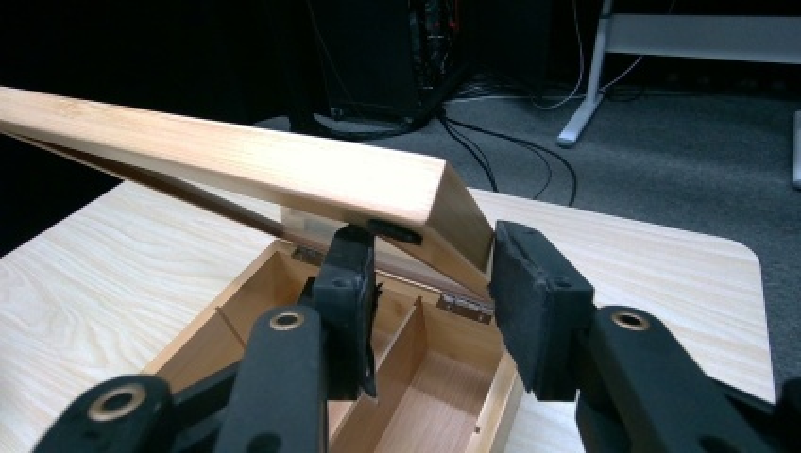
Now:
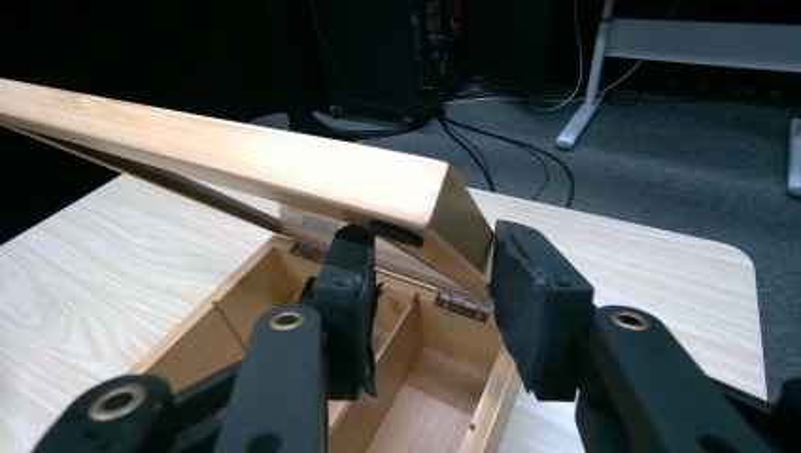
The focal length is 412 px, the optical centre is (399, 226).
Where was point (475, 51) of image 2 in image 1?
[474, 50]
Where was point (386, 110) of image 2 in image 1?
[386, 111]
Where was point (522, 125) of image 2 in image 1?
[523, 123]
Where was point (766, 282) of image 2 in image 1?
[772, 276]
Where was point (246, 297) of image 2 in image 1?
[249, 302]
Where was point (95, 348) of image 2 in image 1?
[100, 355]
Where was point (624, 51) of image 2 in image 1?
[624, 47]
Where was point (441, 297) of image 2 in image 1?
[443, 299]
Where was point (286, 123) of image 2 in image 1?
[287, 126]
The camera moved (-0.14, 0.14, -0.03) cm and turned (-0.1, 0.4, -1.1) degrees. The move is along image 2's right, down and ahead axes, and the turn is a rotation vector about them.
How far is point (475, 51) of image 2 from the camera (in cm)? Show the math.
Match in image 1: (474, 50)
Lens distortion: small
With the camera's turn undone = (474, 50) rotated by (0.1, -0.4, 1.1) degrees = (474, 51)
Shift in x = 474 − 475 = -1 px, too small to triangulate
Depth by eye ≈ 212.7 cm
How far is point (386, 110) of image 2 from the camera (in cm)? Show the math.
Match in image 1: (386, 111)
Lens distortion: small
With the camera's turn undone = (386, 111) rotated by (0.1, -0.4, 1.1) degrees = (385, 110)
Shift in x = 385 − 386 = -1 px, too small to triangulate
Depth by eye ≈ 190.1 cm
